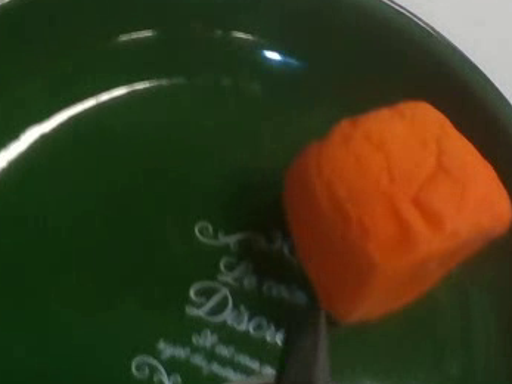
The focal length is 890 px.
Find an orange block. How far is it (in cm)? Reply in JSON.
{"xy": [396, 204], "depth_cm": 25.7}
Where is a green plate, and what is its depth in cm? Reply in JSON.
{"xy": [47, 259], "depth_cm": 25.9}
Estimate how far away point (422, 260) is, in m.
0.26
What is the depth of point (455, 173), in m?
0.27
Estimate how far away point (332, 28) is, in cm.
30.6
